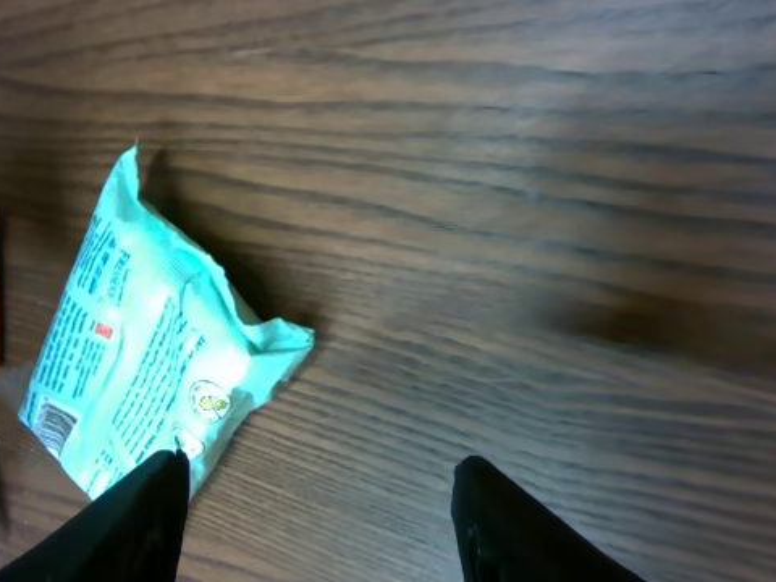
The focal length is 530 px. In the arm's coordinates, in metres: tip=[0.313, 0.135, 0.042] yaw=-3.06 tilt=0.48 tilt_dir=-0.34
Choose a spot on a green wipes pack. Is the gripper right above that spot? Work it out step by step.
Green wipes pack: pixel (160, 362)
Where the gripper would land: (406, 378)
Offset right in the picture ≈ -0.063 m
Offset up in the picture ≈ 0.002 m
Picture right, in the arm's axes = (cos(yaw), sin(yaw)) = (cos(-3.06), sin(-3.06)) = (-0.997, -0.082)
Picture up, in the arm's axes = (-sin(yaw), cos(yaw)) = (0.082, -0.997)
Move = offset right * picture right + offset up * picture up = -0.063 * (-0.997, -0.082) + 0.002 * (0.082, -0.997) = (0.063, 0.003) m
Target = tip + move = (0.313, 0.135) + (0.063, 0.003) = (0.376, 0.138) m
Length of the move = sqrt(0.063^2 + 0.003^2) = 0.063 m
Lined up (within 0.02 m)? 0.063 >= 0.02, so no
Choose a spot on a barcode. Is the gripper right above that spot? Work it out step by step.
Barcode: pixel (54, 427)
Where the gripper would land: (406, 378)
Offset right in the picture ≈ -0.119 m
Offset up in the picture ≈ -0.032 m
Picture right, in the arm's axes = (cos(yaw), sin(yaw)) = (cos(-3.06), sin(-3.06)) = (-0.997, -0.082)
Picture up, in the arm's axes = (-sin(yaw), cos(yaw)) = (0.082, -0.997)
Move = offset right * picture right + offset up * picture up = -0.119 * (-0.997, -0.082) + (-0.032) * (0.082, -0.997) = (0.116, 0.042) m
Target = tip + move = (0.313, 0.135) + (0.116, 0.042) = (0.429, 0.177) m
Length of the move = sqrt(0.116^2 + 0.042^2) = 0.123 m
Lined up (within 0.02 m)? 0.123 >= 0.02, so no
